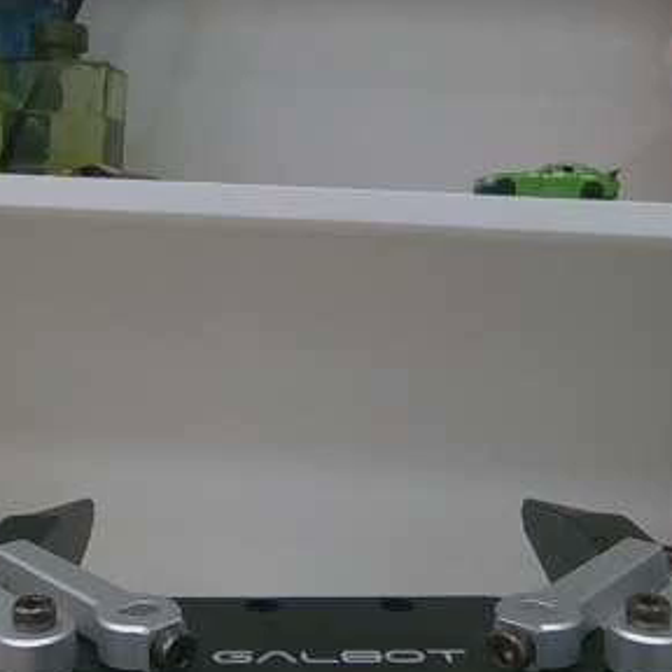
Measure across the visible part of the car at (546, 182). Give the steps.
Physical size ≈ 8.3 cm
Opposite edges: (474, 182), (621, 182)
Apparent size = 621 - 474 = 147 px
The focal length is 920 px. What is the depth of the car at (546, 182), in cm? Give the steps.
Distance from the camera = focal length * physical size / apparent size = 920 * 8.3 / 147 = 51.9 cm
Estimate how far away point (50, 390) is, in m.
0.770
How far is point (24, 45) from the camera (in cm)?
67.8
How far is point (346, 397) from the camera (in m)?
0.743
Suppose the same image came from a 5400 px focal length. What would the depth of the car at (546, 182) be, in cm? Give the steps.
Distance from the camera = focal length * physical size / apparent size = 5400 * 8.3 / 147 = 304.9 cm
